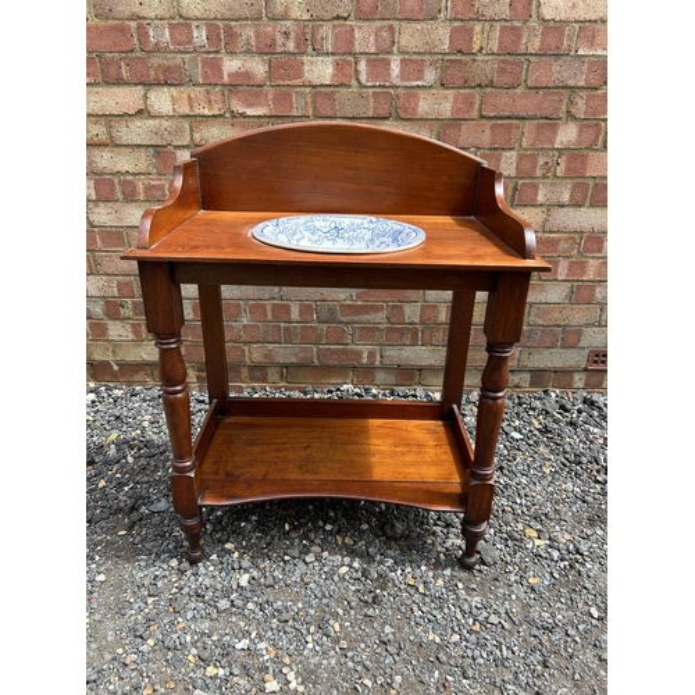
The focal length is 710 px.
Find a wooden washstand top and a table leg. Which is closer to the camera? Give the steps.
Wooden washstand top: pixel (337, 189), depth: about 167.5 cm
Table leg: pixel (174, 396), depth: about 147.0 cm
Compare the depths: 147.0 < 167.5
Answer: table leg
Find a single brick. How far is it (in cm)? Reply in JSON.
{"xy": [353, 38], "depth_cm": 180.2}
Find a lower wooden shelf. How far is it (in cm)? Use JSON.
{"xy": [330, 459], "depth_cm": 169.0}
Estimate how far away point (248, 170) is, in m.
1.651
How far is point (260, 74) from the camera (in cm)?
183.6
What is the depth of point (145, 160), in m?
1.934
